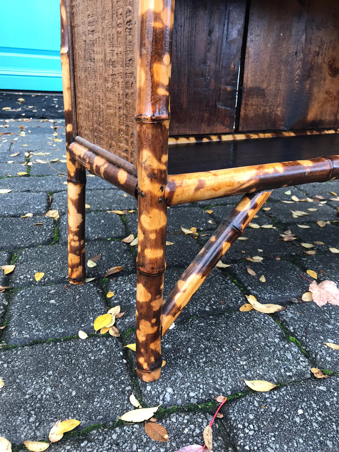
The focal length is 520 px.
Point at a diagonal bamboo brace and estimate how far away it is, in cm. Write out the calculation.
Position in the image: (210, 255)
Edges: (163, 334), (261, 191)
Size in pixels = √((261 − 163)² + (334 − 191)²) = 173 px
True size ≈ 22.0 cm
Depth = focal length × true size / size in pixels = 520 × 22.0 / 173 = 66.1 cm
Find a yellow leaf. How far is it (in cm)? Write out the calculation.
Position in the image: (139, 414)
Edges: (119, 418), (157, 410)
Size in pixels = √((157 − 119)² + (418 − 410)²) = 39 px
True size ≈ 4.5 cm
Depth = focal length × true size / size in pixels = 520 × 4.5 / 39 = 60.0 cm
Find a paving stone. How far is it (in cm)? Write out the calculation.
Position in the image: (223, 358)
Edges: (140, 381), (293, 343)
Size in pixels = √((293 − 140)² + (381 − 343)²) = 158 px
True size ≈ 21.0 cm
Depth = focal length × true size / size in pixels = 520 × 21.0 / 158 = 69.1 cm
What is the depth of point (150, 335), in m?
0.628
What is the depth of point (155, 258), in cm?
59.5
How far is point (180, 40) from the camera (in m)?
0.905
